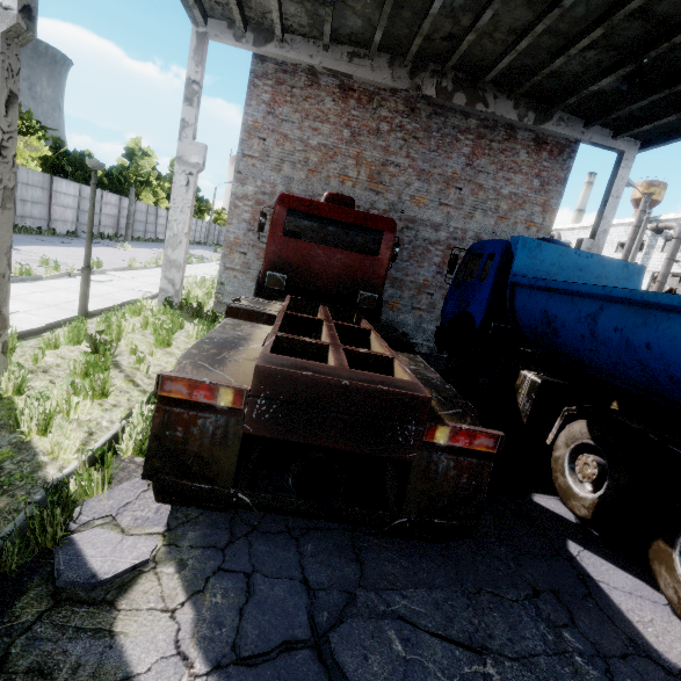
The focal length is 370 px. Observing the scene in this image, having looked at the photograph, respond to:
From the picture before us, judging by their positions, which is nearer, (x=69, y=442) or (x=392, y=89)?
(x=69, y=442)

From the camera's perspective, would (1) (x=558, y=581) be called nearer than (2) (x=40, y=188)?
Yes

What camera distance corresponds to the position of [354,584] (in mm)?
3124

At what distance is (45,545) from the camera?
9.15 ft

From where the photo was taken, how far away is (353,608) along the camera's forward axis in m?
2.86

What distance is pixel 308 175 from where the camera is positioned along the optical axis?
1154 centimetres

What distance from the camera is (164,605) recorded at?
2.59m

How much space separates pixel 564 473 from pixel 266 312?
4920 mm

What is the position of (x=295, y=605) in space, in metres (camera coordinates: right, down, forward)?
(-0.34, 1.95, 2.78)

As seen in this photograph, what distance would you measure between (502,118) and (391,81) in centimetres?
354

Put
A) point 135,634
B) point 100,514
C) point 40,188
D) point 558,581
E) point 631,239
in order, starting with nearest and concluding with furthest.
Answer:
point 135,634 → point 100,514 → point 558,581 → point 40,188 → point 631,239

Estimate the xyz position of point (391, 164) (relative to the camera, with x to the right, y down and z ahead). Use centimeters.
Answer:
(160, -561, 1168)

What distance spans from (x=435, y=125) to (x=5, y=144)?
36.1 ft

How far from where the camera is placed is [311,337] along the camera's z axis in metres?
5.16

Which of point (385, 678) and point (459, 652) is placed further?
point (459, 652)

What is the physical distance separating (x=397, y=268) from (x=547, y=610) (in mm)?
10318

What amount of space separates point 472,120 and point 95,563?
538 inches

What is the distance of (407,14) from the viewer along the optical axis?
8611 millimetres

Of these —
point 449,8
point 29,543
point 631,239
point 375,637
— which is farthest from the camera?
point 631,239

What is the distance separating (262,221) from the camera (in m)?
9.48

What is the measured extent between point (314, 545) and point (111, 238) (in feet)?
115

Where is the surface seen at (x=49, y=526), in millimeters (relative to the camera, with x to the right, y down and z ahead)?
(-2206, 1400, 2793)

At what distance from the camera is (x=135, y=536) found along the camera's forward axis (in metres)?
3.05
